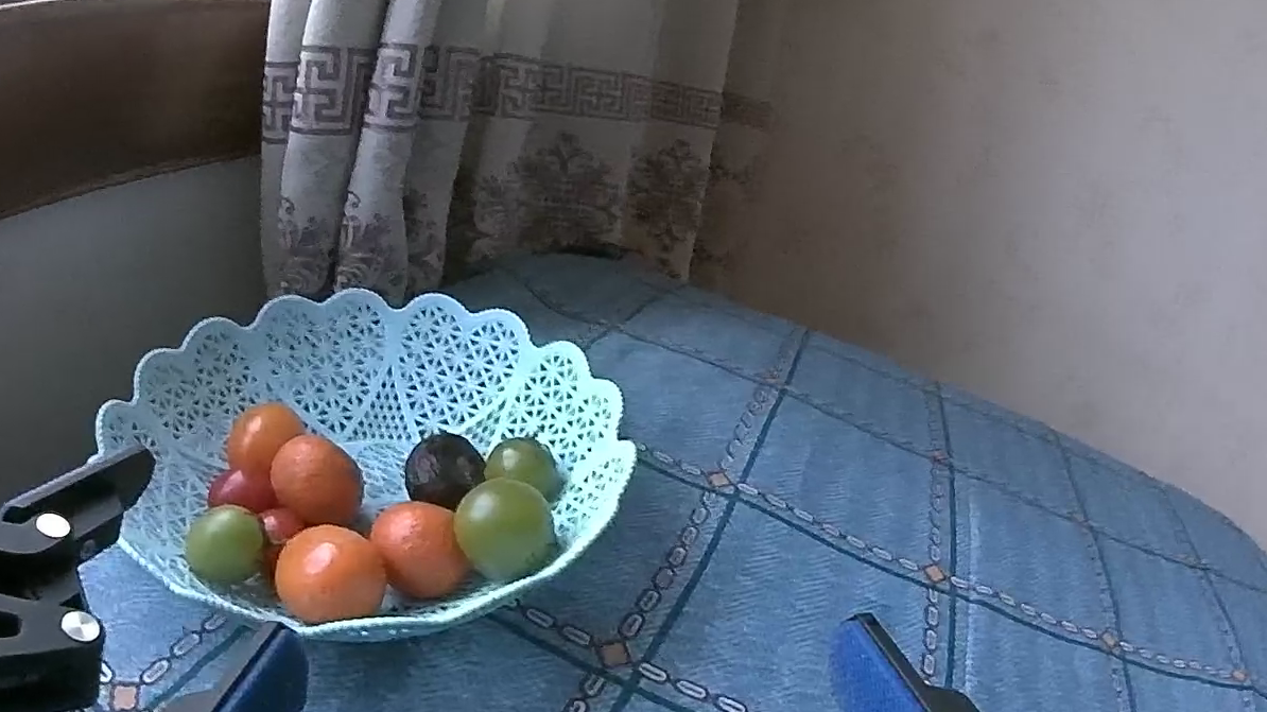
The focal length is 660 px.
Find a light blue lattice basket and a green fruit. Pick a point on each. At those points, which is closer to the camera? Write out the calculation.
Light blue lattice basket: pixel (376, 377), depth: about 32.6 cm
Green fruit: pixel (506, 535), depth: about 21.3 cm
Compare the depths: 21.3 < 32.6
Closer: green fruit
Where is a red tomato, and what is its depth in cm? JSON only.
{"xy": [235, 487], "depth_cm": 23.5}
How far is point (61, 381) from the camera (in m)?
0.30
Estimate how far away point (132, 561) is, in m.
0.22
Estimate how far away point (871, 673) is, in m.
0.09
